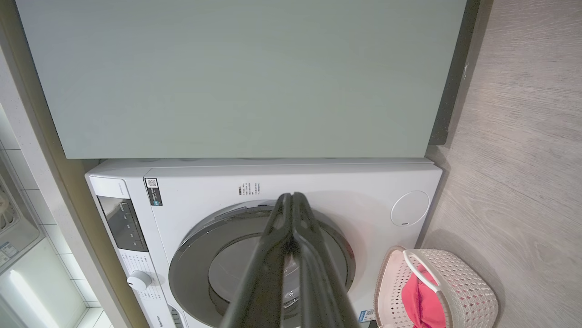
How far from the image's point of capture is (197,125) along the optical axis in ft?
1.476

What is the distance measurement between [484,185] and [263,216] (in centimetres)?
50.6

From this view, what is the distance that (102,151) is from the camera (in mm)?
445

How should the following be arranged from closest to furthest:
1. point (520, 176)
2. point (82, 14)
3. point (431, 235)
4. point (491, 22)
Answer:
point (82, 14), point (520, 176), point (491, 22), point (431, 235)

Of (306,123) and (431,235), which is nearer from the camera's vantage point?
(306,123)

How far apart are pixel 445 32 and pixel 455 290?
52.8 centimetres

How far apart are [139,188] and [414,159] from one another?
2.232 ft

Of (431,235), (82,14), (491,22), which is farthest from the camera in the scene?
(431,235)

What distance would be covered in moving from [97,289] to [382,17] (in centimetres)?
94.0

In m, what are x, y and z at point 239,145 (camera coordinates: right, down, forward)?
(-0.113, -0.081, 0.480)

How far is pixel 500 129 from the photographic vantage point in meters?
0.450

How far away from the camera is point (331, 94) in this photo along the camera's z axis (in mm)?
461

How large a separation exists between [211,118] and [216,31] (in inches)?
6.03

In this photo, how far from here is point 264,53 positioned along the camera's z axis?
0.412 meters

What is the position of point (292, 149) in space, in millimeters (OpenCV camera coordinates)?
(1, -75, 499)

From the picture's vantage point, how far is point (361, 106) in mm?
479

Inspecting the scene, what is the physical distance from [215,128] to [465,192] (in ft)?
1.991

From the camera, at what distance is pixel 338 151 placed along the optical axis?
51.6cm

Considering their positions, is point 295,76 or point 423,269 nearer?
point 295,76

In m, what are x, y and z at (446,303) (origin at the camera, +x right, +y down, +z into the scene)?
(0.295, 0.229, 0.412)

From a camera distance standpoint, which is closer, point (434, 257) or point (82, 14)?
point (82, 14)

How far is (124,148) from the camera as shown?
0.449m

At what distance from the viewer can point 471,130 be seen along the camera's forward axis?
0.518 metres
